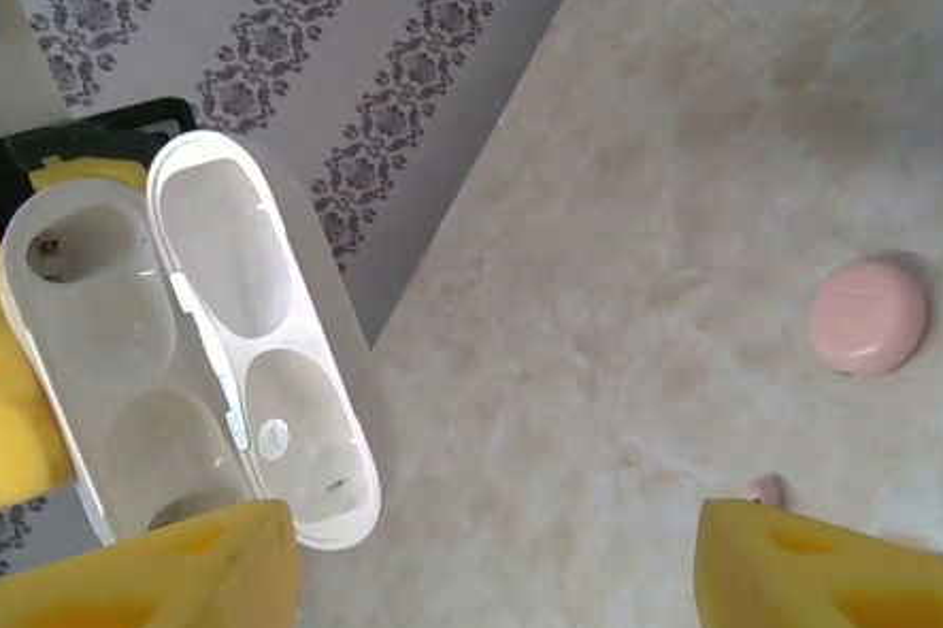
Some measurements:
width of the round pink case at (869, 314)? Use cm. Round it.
about 5 cm

